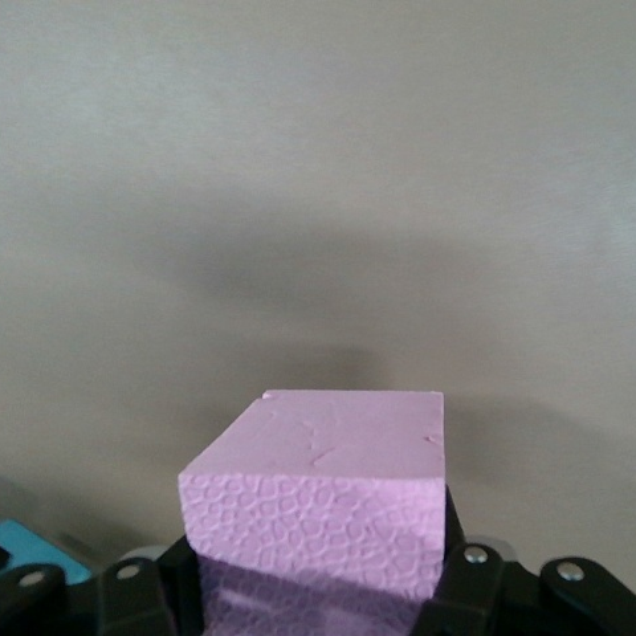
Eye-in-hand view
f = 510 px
- the pale pink block at pixel column 321, row 484 how wide
Tell me briefly.
- That'd be about 5.8 centimeters.
